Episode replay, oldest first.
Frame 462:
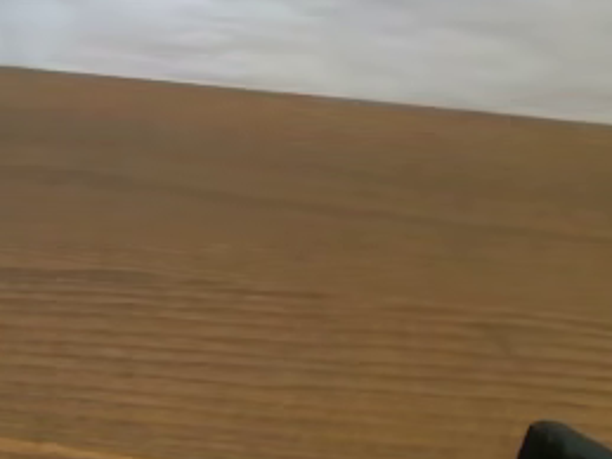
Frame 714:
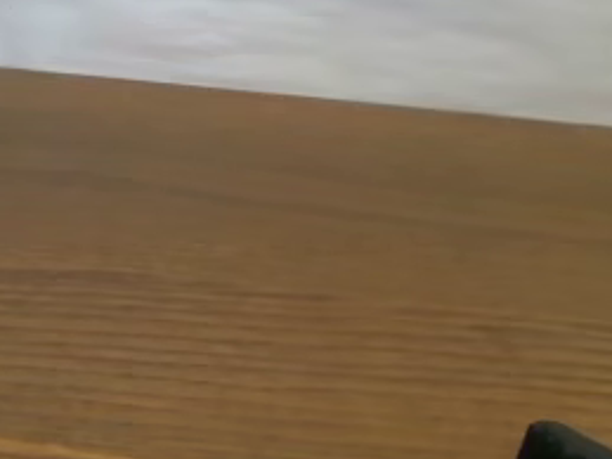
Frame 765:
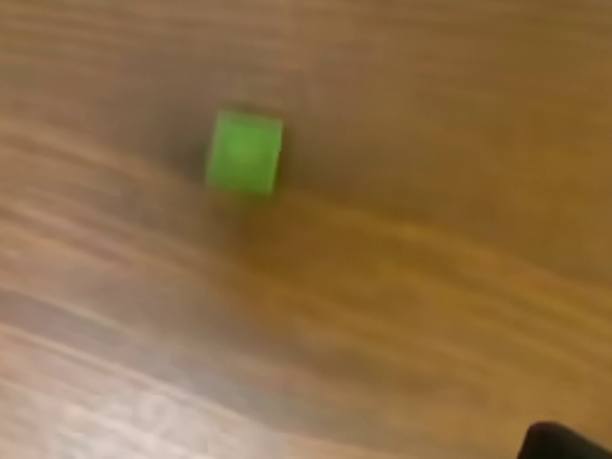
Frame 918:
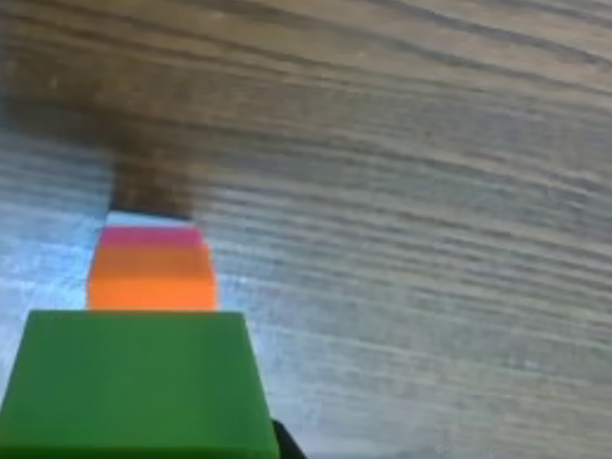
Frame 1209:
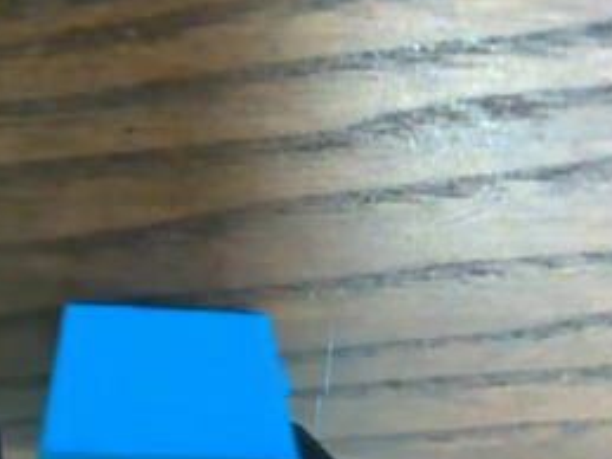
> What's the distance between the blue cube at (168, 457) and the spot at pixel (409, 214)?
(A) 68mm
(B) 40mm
B
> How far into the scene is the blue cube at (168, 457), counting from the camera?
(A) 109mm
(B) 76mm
B
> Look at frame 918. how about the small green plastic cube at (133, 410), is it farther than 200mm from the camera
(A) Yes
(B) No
B
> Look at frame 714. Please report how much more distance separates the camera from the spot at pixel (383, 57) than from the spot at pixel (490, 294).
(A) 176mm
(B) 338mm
A
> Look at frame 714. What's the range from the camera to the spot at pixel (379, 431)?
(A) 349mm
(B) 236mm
A
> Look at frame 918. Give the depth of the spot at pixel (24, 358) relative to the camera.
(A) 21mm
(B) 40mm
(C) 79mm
C
